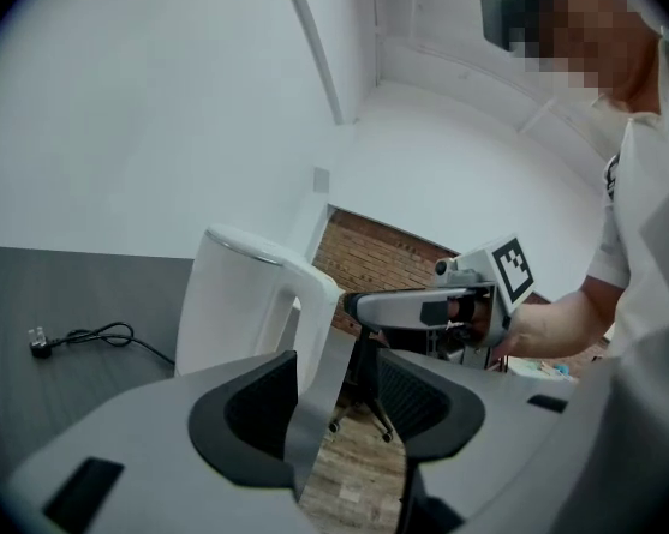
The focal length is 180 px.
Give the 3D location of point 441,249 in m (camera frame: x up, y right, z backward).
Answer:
(0.158, 0.938, -1.445)

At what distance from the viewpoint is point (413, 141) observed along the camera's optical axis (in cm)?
138.0

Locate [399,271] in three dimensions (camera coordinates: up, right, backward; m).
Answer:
(-0.043, 0.571, -1.537)

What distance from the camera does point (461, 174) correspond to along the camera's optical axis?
4.245 feet

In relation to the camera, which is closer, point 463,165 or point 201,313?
point 201,313

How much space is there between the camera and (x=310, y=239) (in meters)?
1.501

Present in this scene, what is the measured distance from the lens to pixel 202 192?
62.3 centimetres

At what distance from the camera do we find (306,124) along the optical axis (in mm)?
1009

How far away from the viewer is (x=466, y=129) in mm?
1273

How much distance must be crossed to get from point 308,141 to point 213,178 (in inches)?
30.41

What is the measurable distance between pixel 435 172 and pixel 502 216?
0.732m

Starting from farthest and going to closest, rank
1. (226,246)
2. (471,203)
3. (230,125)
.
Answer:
(471,203) > (230,125) > (226,246)

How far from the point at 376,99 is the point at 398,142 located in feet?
2.076

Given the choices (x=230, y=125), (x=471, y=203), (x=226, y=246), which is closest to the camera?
(x=226, y=246)

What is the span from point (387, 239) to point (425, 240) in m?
0.334

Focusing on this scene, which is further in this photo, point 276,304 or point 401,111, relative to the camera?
point 401,111

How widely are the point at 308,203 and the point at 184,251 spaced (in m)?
1.046

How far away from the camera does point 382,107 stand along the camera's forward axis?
1.440m

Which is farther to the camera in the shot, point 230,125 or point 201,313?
point 230,125

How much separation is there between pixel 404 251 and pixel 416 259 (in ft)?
0.425

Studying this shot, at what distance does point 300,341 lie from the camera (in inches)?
6.53

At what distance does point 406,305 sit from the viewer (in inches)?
5.47

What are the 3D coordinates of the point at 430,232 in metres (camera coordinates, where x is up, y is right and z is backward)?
(0.287, 0.788, -1.365)
